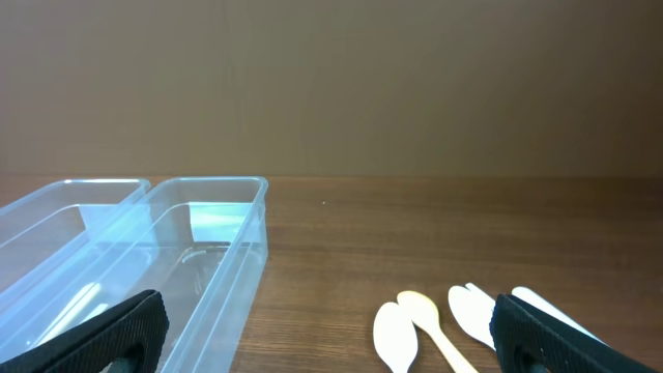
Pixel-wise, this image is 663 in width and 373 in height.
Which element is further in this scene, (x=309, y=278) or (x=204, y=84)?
(x=204, y=84)

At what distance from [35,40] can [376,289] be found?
692 mm

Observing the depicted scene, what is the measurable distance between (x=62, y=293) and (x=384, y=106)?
1.607ft

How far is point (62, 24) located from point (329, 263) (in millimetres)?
592

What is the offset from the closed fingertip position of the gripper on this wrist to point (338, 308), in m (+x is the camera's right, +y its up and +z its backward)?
(0.010, -0.088, -0.240)

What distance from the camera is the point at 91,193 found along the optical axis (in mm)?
410

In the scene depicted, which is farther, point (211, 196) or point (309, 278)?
point (211, 196)

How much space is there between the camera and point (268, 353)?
0.952ft

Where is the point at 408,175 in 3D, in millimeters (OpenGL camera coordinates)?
(147, 18, -617)

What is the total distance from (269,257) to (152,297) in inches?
13.06

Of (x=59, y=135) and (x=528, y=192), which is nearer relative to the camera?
(x=528, y=192)

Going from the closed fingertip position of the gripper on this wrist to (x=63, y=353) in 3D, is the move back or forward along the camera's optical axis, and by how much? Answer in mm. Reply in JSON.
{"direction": "back", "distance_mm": 35}

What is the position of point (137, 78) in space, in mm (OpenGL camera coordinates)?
(-334, 187, -583)

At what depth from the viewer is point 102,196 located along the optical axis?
411 mm

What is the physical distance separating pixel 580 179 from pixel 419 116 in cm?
30.1

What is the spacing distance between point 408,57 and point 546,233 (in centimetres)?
32.0

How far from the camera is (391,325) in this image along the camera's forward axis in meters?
0.297

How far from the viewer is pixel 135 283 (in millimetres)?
376

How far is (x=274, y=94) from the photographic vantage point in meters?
0.573

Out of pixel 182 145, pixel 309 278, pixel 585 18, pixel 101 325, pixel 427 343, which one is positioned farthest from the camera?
pixel 182 145

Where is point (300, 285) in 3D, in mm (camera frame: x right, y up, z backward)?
(-30, -109, -366)

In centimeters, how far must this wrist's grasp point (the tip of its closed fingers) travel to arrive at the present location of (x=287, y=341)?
23.4

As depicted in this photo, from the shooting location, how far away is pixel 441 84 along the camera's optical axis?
538 millimetres

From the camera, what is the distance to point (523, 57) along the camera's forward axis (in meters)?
0.508

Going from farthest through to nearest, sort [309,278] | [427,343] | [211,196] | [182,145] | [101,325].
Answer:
1. [182,145]
2. [211,196]
3. [309,278]
4. [427,343]
5. [101,325]

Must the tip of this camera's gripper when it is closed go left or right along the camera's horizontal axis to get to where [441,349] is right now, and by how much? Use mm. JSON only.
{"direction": "right", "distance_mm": 97}

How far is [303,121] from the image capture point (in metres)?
0.591
